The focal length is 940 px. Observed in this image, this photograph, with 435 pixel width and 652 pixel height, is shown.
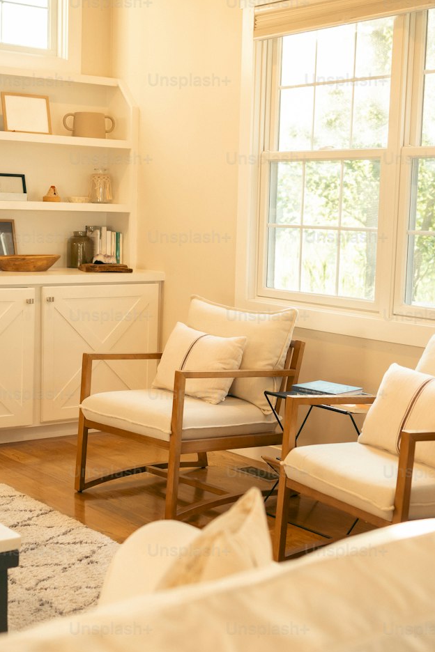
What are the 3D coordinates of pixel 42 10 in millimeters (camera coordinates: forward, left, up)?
(5832, 1078, 1947)

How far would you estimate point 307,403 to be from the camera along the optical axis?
11.5ft

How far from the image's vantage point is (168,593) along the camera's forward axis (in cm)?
96

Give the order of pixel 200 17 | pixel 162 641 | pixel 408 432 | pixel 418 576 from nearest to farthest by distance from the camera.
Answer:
1. pixel 162 641
2. pixel 418 576
3. pixel 408 432
4. pixel 200 17

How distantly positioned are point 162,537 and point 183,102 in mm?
4213

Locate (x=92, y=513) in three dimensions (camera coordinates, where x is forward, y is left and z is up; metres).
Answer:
(4.06, 0.54, -0.81)

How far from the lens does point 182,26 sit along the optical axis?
213 inches

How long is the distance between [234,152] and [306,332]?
1.10 m

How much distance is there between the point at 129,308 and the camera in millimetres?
5565

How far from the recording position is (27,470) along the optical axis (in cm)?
471

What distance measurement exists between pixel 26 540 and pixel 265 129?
97.1 inches

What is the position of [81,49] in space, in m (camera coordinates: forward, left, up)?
(5.91, 0.85, 1.73)

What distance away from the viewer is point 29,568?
3362mm

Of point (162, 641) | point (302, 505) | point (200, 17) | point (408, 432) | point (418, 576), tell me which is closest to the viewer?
point (162, 641)

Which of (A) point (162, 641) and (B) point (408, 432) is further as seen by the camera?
(B) point (408, 432)

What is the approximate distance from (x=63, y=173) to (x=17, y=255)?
0.73 metres

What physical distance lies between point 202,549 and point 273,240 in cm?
390

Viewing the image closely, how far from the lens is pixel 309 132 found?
15.4ft

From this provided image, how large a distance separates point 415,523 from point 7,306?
4.11 metres

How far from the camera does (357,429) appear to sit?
405 cm

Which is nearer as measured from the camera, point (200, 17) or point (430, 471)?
point (430, 471)

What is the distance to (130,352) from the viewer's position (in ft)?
18.7
